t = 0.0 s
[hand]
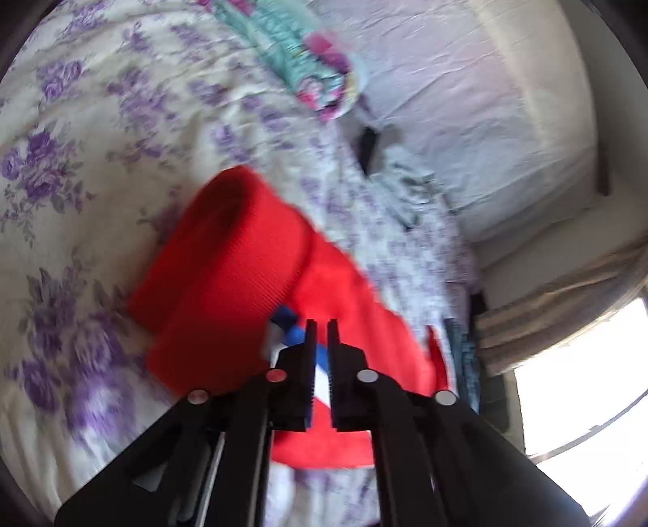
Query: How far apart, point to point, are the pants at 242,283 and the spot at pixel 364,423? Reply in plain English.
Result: ~60 mm
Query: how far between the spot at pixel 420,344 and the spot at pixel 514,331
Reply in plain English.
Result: It's about 729 mm.
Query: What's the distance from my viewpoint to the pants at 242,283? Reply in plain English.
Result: I'd say 83 mm.
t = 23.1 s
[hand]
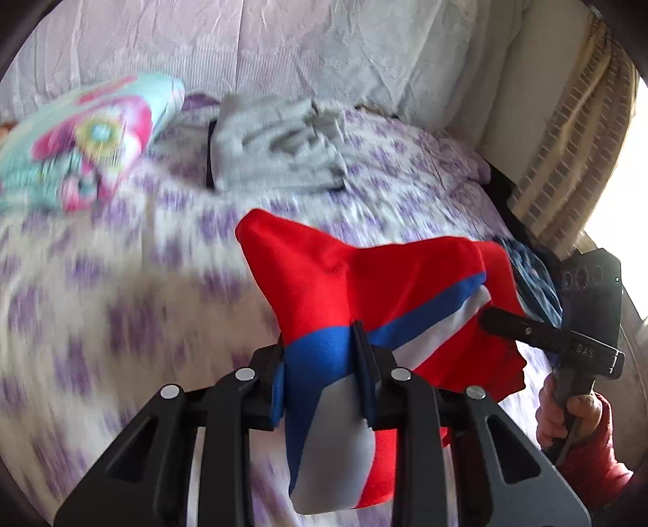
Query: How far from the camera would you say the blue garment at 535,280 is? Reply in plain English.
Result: It's 475 mm away.
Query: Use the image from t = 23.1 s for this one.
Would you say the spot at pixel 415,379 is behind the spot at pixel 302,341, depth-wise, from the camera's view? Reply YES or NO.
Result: NO
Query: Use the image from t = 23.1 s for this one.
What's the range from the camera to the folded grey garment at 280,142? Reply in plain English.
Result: Estimated at 357 mm.
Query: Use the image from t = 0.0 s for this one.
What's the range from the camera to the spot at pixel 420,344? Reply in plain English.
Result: Around 407 mm.
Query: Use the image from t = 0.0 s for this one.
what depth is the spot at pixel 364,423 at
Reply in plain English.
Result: Depth: 63 mm.
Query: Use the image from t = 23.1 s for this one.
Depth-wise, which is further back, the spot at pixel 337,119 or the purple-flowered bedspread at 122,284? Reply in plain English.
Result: The farther one is the spot at pixel 337,119.
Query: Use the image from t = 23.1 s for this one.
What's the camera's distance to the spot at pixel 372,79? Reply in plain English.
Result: Approximately 519 mm.
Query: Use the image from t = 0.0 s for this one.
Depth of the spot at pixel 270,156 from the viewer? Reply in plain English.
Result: Looks like 216 mm.
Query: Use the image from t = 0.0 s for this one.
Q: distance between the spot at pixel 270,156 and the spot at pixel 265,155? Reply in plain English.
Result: Just about 6 mm.
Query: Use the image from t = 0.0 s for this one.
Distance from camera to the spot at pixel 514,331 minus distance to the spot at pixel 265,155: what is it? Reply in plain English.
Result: About 564 mm.
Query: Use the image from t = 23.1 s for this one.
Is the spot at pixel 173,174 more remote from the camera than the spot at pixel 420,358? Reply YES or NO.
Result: YES
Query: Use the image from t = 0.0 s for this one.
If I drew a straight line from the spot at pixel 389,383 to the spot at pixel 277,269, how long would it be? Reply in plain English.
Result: 55 mm
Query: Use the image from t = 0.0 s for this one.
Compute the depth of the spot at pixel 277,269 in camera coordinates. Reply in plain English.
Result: Approximately 90 mm.
